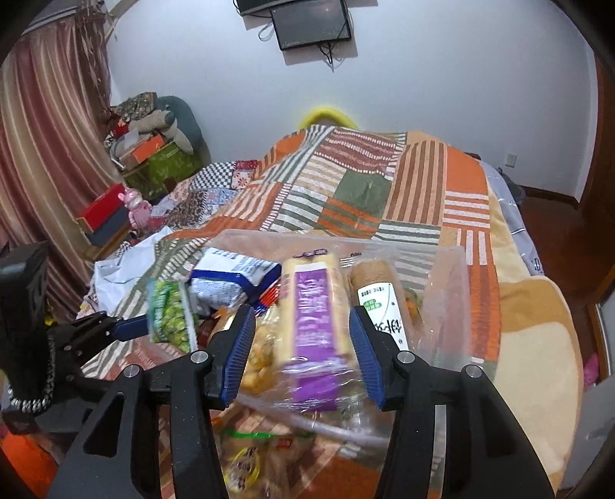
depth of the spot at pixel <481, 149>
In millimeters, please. That's 1053 millimeters.
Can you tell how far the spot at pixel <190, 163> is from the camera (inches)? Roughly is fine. That's 58 inches.
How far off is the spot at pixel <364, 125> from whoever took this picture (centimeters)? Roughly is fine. The spot at pixel <364, 125> sits about 122 centimeters away.
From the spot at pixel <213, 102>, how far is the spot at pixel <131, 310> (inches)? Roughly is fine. About 59 inches apart.
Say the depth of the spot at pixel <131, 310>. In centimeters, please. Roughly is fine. Maybe 31 centimeters.
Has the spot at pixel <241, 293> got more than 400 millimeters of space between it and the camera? no
